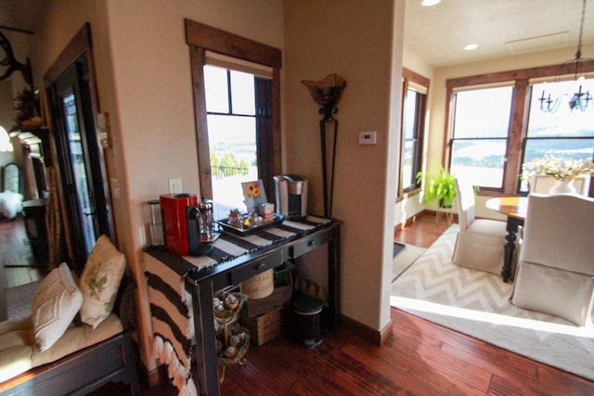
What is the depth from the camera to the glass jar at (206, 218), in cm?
165.5
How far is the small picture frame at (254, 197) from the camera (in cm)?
206.2
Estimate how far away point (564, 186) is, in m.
2.699
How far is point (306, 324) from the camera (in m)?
2.014
